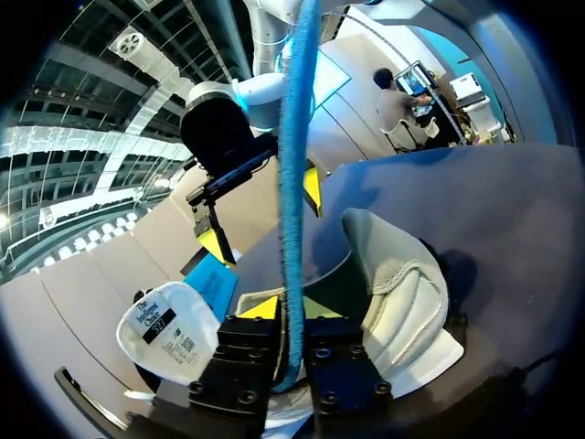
**Tell me the distance from the camera to the surface at 182,276.
A: 2.16 m
B: 0.48 m
C: 0.22 m
D: 1.02 m**
A: 2.16 m

**checking depth order, the surface at 452,212 or the surface at 381,92 nearer the camera?
A: the surface at 452,212
B: the surface at 381,92**
A: the surface at 452,212

**Compute the depth of the surface at 326,68 in camera coordinates.
A: 1.21 m
B: 1.90 m**
A: 1.21 m

